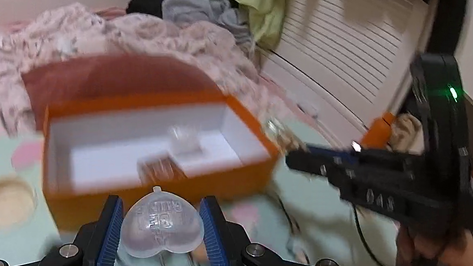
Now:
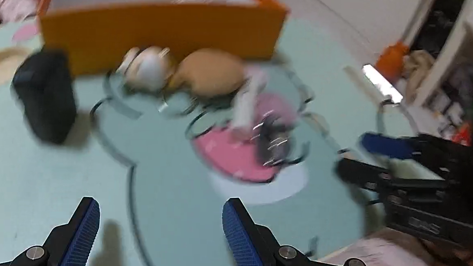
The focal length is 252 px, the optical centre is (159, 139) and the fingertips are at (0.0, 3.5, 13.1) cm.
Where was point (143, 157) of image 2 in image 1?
out of view
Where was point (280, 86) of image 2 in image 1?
[269, 225]
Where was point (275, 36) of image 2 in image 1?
[265, 176]
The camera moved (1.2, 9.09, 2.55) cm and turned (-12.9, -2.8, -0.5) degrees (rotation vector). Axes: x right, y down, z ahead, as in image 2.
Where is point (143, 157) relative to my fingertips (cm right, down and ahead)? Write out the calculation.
Match in image 1: out of view, so can't triangulate
Estimated depth ≈ 16.6 cm
Right of the camera = (x - centre x) × depth / focal length = (143 - 159) × 16.6 / 252 = -1.1 cm
Down from the camera = (y - centre y) × depth / focal length = (157 - 139) × 16.6 / 252 = 1.2 cm
From the fingertips = (right, down, depth) - fingertips = (-1.1, 1.2, 16.6) - (0.0, 3.5, 13.1) = (-1.1, -2.3, 3.5) cm
Between the fingers? no
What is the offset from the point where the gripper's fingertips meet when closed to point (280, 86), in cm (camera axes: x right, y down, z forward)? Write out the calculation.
Match in image 1: (269, 225)
Lens distortion: too large to triangulate
Estimated depth ≈ 22.9 cm
Right of the camera ≈ 12.2 cm
Down from the camera ≈ -5.4 cm
From the fingertips = (right, down, depth) - fingertips = (12.2, -5.4, 22.9) - (0.0, 3.5, 13.1) = (12.2, -8.9, 9.8) cm
Between the fingers? no
